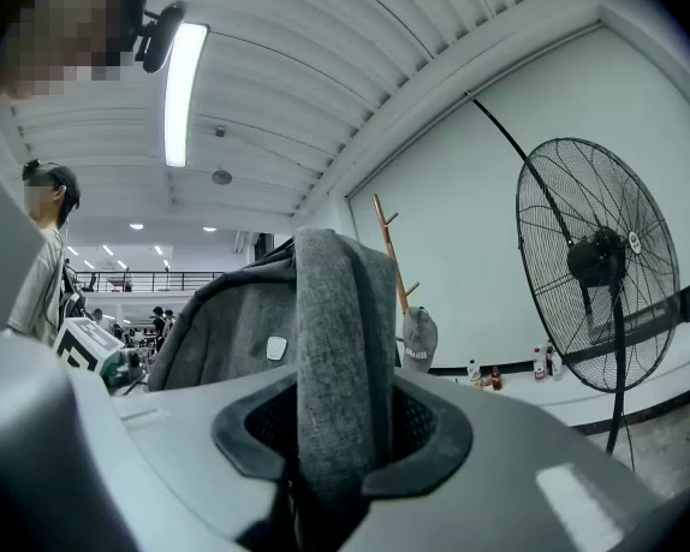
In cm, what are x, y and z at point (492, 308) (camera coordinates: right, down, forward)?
(103.5, 22.7, 106.2)

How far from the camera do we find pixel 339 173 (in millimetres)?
1982

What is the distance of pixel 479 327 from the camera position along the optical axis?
44.66 inches

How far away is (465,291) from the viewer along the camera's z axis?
121.9cm

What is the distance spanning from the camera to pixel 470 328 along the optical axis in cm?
118.3

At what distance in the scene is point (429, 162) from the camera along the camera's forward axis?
1367 millimetres

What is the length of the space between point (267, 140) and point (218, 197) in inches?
43.93

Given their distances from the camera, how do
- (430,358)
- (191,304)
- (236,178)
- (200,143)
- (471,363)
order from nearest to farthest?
(191,304) < (430,358) < (471,363) < (200,143) < (236,178)

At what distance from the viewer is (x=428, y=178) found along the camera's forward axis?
4.583 feet

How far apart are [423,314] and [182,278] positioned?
27.320 feet

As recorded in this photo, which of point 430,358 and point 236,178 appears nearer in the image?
point 430,358

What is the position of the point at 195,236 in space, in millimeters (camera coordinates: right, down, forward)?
(-5348, -1426, 5349)

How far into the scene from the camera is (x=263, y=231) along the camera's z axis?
2674mm

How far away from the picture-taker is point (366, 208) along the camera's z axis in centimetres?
203.0

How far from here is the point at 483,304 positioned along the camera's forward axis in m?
1.113

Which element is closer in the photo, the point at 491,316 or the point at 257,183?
the point at 491,316

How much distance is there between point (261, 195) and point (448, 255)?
2389 mm

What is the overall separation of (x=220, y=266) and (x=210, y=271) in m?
0.422

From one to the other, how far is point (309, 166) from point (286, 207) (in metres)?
0.840

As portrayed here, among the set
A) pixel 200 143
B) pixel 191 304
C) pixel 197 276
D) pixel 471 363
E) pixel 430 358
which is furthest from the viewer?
pixel 197 276

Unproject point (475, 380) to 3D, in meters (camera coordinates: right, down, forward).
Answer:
(0.854, 0.685, 0.940)

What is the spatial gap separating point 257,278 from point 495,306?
4.728 feet

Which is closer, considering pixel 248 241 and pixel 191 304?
pixel 191 304
